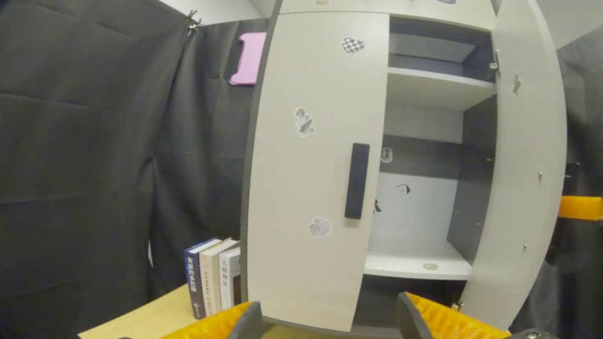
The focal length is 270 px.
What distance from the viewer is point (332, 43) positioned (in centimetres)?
49.6

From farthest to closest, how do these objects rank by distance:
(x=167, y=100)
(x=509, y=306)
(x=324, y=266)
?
(x=167, y=100) → (x=324, y=266) → (x=509, y=306)

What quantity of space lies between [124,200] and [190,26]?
43.25 inches

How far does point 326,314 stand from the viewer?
1.683 ft

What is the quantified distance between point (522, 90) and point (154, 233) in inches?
56.02

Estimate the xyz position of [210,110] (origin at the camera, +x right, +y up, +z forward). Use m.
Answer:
(-0.434, 0.312, 1.149)

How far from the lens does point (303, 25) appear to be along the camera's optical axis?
51.3cm

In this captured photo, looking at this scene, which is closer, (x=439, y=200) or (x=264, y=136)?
(x=264, y=136)

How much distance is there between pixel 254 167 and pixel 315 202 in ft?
0.507

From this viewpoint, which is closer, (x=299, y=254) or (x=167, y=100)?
(x=299, y=254)

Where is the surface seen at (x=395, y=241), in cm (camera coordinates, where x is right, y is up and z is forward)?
(27.5, -24.4, 70.3)

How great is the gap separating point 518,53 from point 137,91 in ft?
4.305

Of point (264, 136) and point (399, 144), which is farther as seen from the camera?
point (399, 144)

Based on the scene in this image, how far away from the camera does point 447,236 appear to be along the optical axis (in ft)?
2.322

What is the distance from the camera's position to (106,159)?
83.8cm

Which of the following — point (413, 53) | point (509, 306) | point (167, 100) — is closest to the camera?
point (509, 306)

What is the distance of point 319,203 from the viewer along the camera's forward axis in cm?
51.1

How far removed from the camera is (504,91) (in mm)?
375

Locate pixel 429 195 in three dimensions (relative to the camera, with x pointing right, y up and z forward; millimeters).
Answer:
(397, -92, 737)

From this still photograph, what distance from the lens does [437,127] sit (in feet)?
2.377

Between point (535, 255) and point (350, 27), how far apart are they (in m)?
0.600

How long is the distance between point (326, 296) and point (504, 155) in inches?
19.61

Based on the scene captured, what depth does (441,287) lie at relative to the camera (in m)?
0.618
